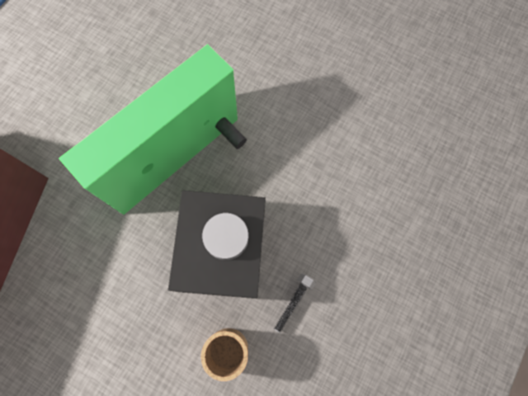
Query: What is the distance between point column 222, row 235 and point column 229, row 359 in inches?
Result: Approximately 4.0 in.
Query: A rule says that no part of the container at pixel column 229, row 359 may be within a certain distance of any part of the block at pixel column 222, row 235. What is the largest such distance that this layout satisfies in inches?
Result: Approximately 0.9 in.
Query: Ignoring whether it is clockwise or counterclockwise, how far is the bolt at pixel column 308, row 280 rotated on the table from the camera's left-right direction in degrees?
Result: Approximately 57 deg.
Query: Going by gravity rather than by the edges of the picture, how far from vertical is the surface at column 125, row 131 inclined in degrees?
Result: Approximately 90 deg.
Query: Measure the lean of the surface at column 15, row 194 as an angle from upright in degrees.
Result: Approximately 0 deg.
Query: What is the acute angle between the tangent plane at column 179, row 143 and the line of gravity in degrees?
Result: Approximately 0 deg.
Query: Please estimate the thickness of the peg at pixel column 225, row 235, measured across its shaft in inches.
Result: Approximately 1.2 in.
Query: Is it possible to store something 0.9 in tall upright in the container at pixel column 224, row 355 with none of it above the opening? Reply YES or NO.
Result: YES.
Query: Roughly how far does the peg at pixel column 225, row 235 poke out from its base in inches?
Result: Approximately 0.5 in.
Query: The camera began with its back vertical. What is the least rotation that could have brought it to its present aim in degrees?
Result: Approximately 75 deg.
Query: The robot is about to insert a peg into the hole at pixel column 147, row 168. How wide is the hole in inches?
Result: Approximately 0.4 in.
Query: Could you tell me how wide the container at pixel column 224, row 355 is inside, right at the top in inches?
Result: Approximately 1.0 in.
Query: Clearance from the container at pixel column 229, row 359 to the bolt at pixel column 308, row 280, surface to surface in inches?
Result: Approximately 0.9 in.
